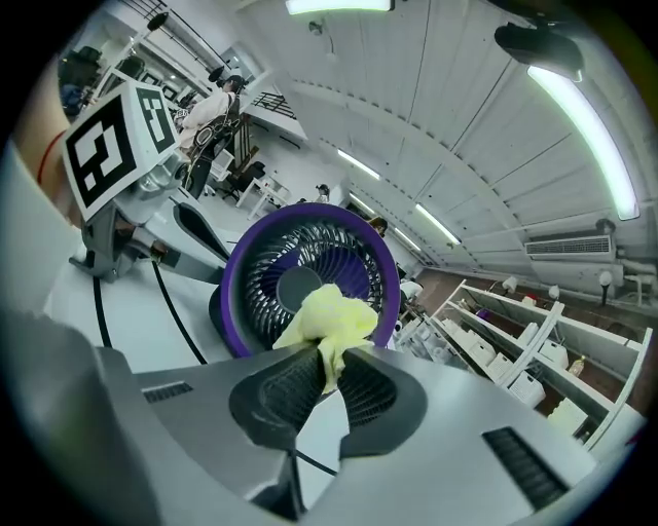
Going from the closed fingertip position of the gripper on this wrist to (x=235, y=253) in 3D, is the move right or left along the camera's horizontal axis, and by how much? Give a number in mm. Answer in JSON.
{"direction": "left", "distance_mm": 83}

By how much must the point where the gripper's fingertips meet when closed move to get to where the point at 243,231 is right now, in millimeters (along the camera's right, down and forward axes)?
(-1490, -612, 2286)

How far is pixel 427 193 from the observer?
9.491 feet

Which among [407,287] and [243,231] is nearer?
[243,231]

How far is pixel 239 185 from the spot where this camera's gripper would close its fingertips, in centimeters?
415.9

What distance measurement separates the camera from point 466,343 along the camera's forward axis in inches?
61.58

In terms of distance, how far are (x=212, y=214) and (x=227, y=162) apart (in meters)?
1.08

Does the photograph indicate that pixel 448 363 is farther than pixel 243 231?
No

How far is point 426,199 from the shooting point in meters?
3.12

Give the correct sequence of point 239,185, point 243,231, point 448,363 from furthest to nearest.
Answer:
point 239,185, point 243,231, point 448,363

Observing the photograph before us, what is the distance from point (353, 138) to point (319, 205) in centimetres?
407.7

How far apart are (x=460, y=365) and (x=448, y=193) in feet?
9.24

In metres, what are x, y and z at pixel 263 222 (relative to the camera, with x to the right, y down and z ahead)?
(-0.067, -0.042, 0.143)

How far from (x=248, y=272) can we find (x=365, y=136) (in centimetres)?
377.2

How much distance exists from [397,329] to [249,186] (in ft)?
15.36

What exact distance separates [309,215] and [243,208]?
3994 millimetres

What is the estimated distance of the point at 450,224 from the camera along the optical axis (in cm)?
306.2

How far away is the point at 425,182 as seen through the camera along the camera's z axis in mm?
2643

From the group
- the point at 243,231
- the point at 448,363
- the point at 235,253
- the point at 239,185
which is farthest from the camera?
the point at 239,185

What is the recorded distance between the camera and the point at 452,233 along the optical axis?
2.69m

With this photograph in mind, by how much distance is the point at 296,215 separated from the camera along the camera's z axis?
137mm

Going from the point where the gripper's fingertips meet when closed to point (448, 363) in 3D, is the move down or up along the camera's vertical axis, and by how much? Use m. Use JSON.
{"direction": "down", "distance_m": 1.233}

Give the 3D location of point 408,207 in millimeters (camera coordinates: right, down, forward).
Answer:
(2191, -1647, 4027)

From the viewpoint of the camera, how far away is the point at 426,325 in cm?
251.2

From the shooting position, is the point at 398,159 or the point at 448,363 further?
the point at 398,159

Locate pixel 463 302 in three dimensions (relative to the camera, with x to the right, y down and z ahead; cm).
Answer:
(235.6, 68.1, 226.4)

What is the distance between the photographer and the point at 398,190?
12.148 feet
